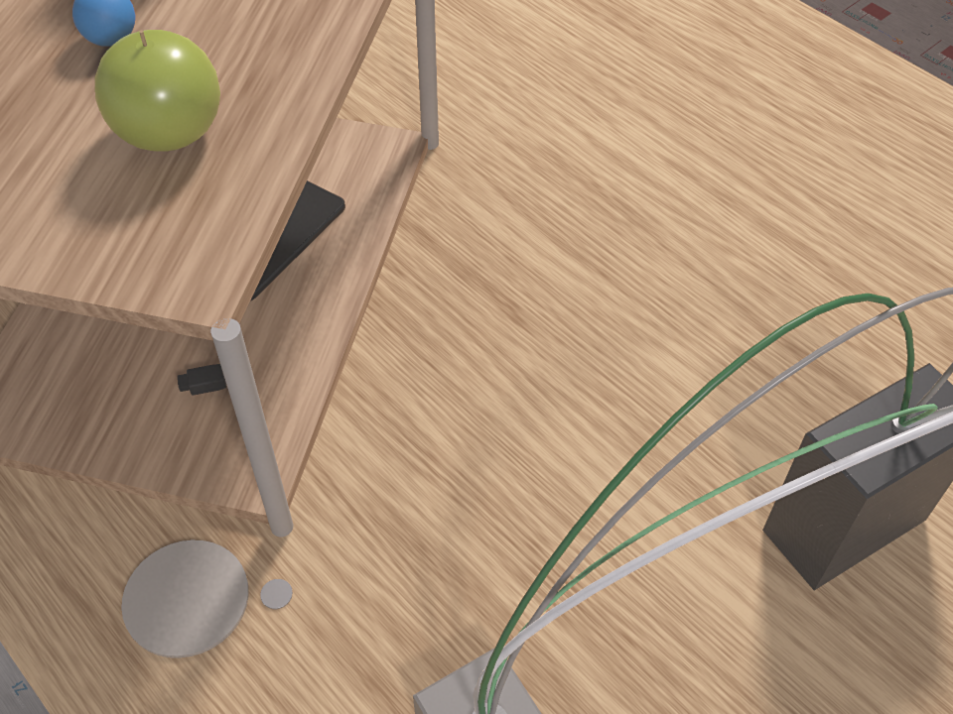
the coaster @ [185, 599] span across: 8.9 cm
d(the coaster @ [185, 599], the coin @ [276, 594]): 6.5 cm
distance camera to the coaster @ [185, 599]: 79.7 cm
